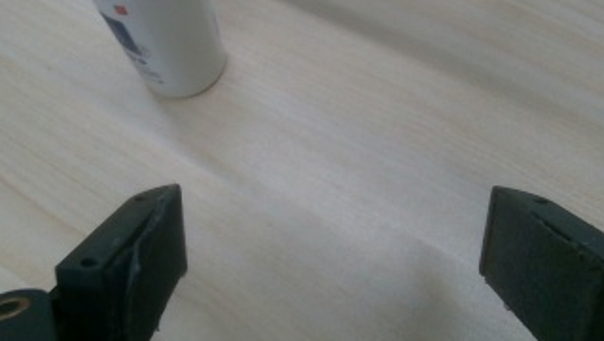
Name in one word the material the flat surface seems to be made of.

Wood

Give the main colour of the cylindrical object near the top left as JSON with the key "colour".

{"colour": "white"}

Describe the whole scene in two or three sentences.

A pale surface with a wood-like grain fills most of the view. A white cylindrical container with some printing on it stands near the top left, cut off by the edge of the photo. Two dark gripper fingers reach in from the lower left and lower right, with nothing held between them.

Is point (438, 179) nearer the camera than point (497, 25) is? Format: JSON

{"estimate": true}

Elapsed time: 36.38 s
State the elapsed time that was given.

The elapsed time is 36.38 s.

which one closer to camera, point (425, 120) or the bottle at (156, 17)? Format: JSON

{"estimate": "bottle at (156, 17)"}

